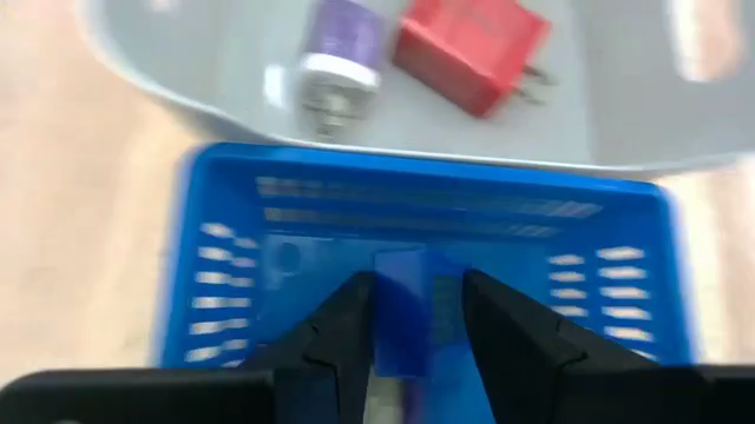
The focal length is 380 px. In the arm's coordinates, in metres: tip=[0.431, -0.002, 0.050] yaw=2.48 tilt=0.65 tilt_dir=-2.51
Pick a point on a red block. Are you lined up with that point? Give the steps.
Red block: pixel (467, 42)
Going straight down, the gripper lands at: (380, 295)
Offset right in the picture ≈ 0.030 m
Offset up in the picture ≈ 0.100 m
Picture right, in the arm's axes = (cos(yaw), sin(yaw)) = (cos(2.48), sin(2.48)) = (-0.789, 0.614)
Picture up, in the arm's axes = (-sin(yaw), cos(yaw)) = (-0.614, -0.789)
Move = offset right × picture right + offset up × picture up = 0.030 × (-0.789, 0.614) + 0.100 × (-0.614, -0.789) = (-0.085, -0.060) m
New position = tip + move = (0.431, -0.002) + (-0.085, -0.060) = (0.346, -0.062) m
Distance to move = √((-0.085)² + (-0.060)²) = 0.104 m
Lined up (within 0.02 m)? 0.104 ≥ 0.02, so no
